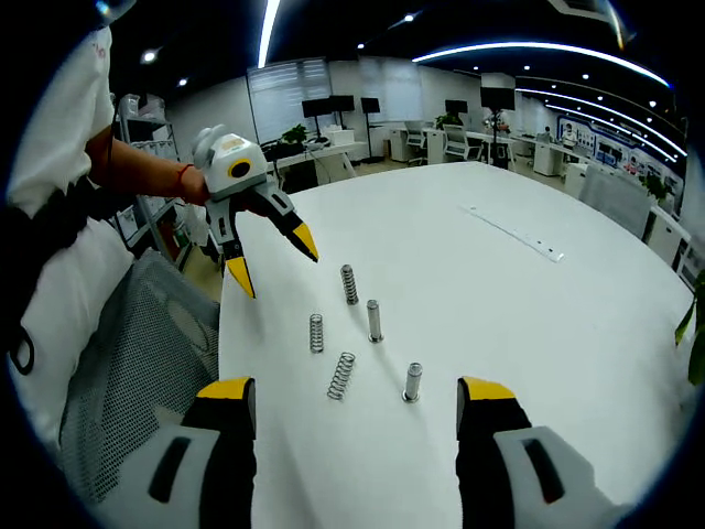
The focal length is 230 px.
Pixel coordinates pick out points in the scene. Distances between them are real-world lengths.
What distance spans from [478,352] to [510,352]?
4.2cm

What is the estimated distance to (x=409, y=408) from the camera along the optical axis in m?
0.193

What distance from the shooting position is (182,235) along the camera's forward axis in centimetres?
214.4

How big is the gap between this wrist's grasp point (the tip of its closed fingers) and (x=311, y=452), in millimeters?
120

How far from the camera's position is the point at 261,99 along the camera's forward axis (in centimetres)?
324.7

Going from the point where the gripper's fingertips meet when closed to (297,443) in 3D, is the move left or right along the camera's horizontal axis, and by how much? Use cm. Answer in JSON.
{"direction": "left", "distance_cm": 6.0}

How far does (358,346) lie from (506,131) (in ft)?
15.516

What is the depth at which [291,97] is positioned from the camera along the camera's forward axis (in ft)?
11.239

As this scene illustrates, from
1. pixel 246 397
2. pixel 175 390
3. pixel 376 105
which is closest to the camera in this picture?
pixel 246 397

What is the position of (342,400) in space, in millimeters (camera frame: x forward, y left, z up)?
(209, 15, -128)

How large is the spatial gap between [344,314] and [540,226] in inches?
20.36

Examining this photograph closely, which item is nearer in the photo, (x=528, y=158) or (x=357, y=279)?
(x=357, y=279)

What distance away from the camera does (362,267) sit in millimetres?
387

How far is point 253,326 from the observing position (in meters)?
0.305

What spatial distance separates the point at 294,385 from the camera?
228 millimetres

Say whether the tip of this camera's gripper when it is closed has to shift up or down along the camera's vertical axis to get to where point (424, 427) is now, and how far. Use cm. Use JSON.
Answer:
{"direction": "down", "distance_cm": 8.1}

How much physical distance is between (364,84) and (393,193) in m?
4.761

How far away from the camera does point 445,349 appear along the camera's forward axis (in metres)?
0.240

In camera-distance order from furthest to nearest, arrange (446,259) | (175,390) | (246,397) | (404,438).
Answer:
(446,259)
(175,390)
(404,438)
(246,397)

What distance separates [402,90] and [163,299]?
5.678 metres

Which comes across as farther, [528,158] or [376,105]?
[528,158]

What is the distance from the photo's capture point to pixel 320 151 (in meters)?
2.020

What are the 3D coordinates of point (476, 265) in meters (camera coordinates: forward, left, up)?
(0.352, -0.199, 0.013)

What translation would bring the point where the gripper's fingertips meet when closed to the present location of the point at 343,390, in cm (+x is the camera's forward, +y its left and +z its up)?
(9.1, 1.8, -5.8)

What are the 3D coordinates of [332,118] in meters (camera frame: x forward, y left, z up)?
(3.925, 0.503, 3.119)

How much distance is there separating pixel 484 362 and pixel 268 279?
35.9 cm

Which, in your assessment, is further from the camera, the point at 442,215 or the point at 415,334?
the point at 442,215
